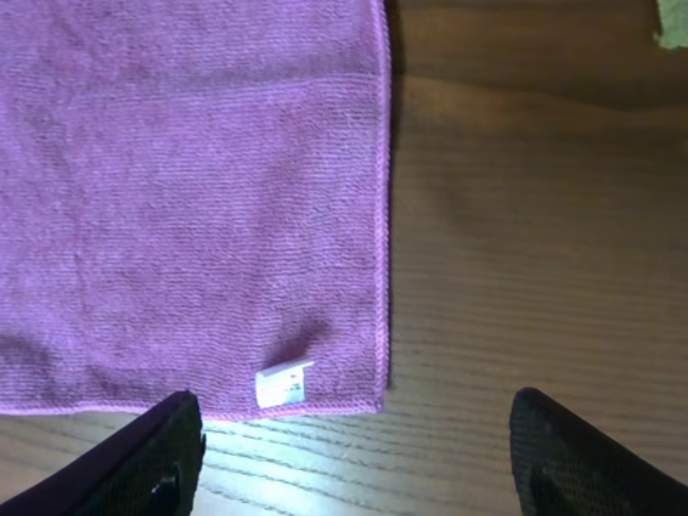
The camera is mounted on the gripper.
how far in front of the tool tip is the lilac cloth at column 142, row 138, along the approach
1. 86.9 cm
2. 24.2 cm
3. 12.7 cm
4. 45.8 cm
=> 3
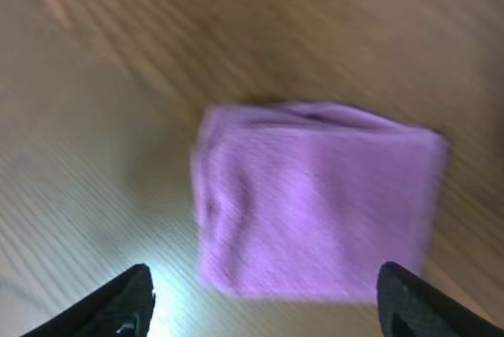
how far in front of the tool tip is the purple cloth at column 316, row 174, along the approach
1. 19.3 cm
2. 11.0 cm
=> 2
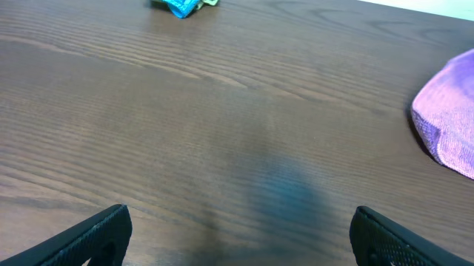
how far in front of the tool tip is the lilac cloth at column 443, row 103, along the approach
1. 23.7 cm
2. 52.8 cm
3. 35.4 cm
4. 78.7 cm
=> 1
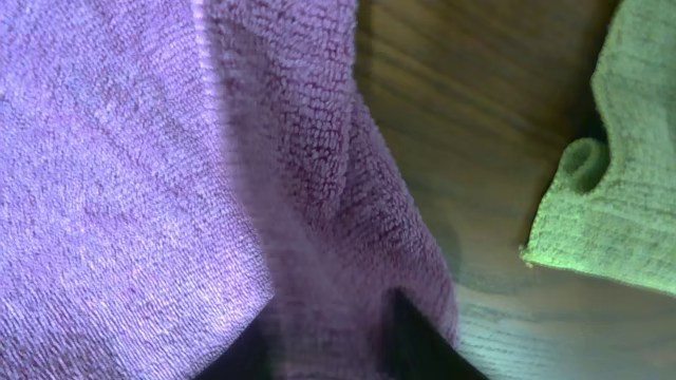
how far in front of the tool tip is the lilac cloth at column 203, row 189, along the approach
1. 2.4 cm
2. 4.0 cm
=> 1
